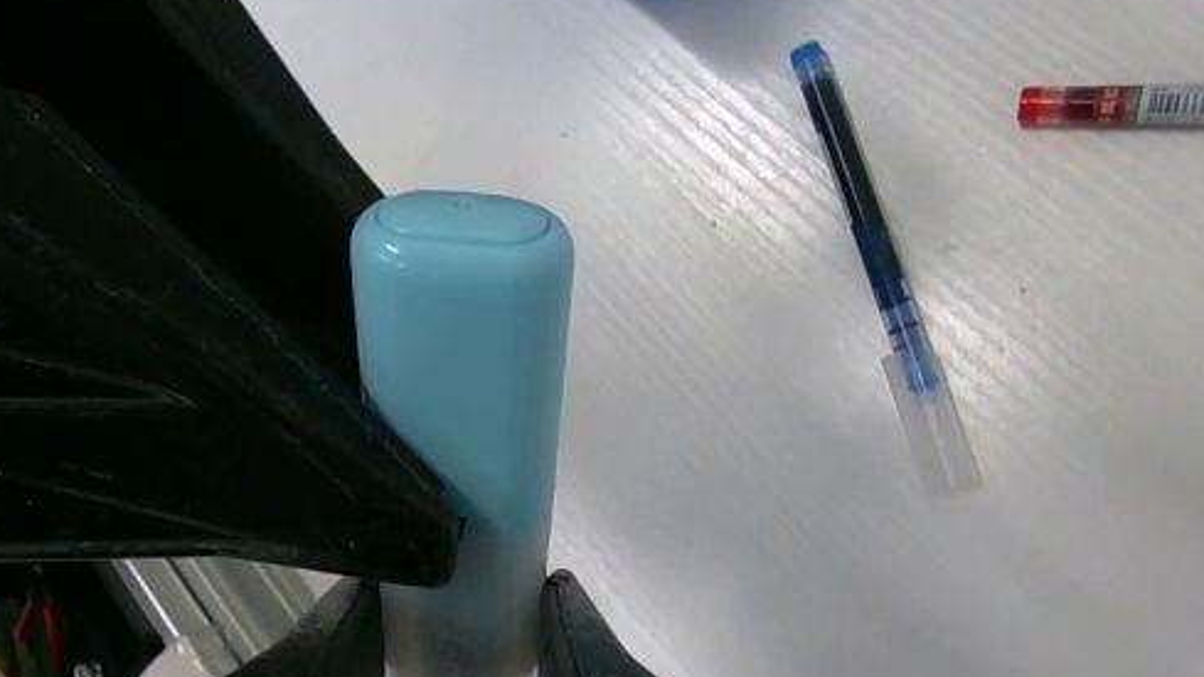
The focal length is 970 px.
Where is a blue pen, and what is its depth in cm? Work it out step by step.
Location: (912, 370)
Edges: (797, 49), (956, 492)
Apparent size = sqrt((956 - 797)**2 + (492 - 49)**2) = 471 px
True size ~ 14.1 cm
Distance = focal length * true size / apparent size = 970 * 14.1 / 471 = 29.0 cm
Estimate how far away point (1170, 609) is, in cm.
25.5
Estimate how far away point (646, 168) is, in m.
0.323
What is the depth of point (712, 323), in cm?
31.4
